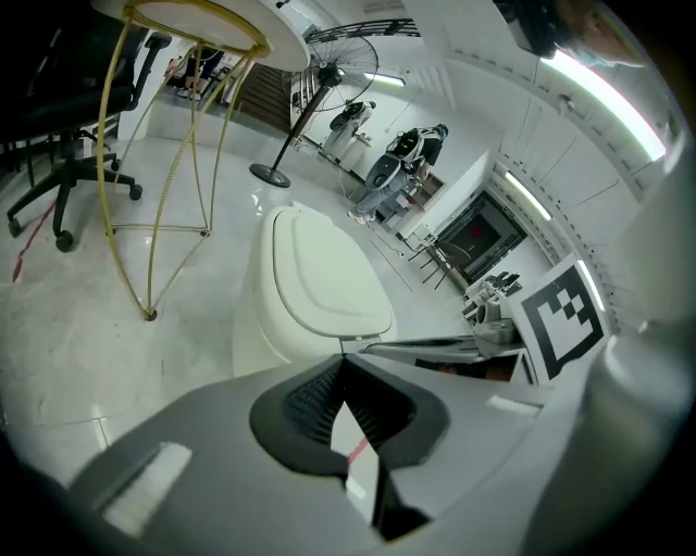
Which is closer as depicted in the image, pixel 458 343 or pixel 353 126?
pixel 458 343

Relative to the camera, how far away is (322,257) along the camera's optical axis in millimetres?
224

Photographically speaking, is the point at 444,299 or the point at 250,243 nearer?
the point at 250,243

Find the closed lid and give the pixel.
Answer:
(325, 276)

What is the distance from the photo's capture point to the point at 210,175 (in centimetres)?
80.0

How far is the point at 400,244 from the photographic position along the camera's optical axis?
2.69m

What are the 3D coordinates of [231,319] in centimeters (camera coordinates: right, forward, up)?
(-35.5, 44.5, -14.2)

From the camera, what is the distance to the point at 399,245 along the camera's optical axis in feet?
8.62

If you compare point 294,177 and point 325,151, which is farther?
point 325,151

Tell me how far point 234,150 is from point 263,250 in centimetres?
186.4

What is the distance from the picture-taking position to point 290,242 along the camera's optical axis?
0.20 meters

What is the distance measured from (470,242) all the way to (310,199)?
6171mm

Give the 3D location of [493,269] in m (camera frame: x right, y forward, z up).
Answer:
(4.266, 3.724, 0.139)

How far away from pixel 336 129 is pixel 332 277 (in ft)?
12.13

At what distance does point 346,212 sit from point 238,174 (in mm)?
1287

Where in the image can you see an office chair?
[54,118]

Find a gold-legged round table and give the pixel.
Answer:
[184, 163]

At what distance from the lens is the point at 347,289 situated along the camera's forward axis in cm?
21.5

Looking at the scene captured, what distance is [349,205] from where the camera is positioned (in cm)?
235.4

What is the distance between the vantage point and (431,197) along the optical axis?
8.036 feet
